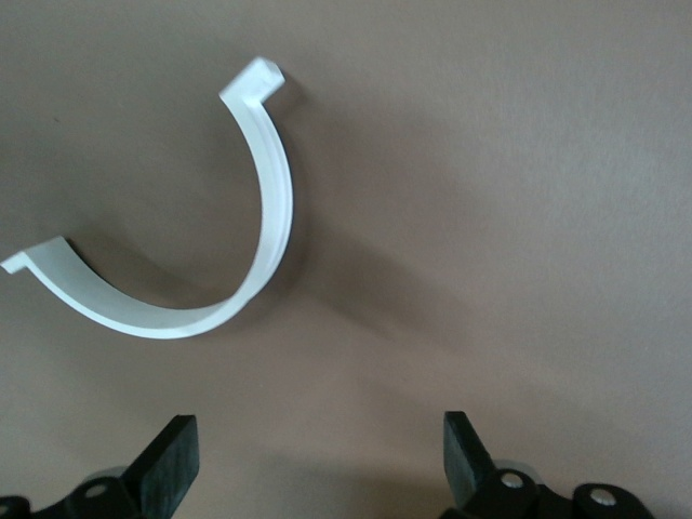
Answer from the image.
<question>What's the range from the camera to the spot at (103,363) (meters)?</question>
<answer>0.276</answer>
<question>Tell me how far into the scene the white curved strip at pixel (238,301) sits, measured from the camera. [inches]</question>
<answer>8.7</answer>
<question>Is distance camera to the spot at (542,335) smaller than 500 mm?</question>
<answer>Yes.</answer>
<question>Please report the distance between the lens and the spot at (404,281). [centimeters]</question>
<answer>22.2</answer>
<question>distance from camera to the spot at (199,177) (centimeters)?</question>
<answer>22.4</answer>
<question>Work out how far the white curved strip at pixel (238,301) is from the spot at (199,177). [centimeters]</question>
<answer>6.9</answer>
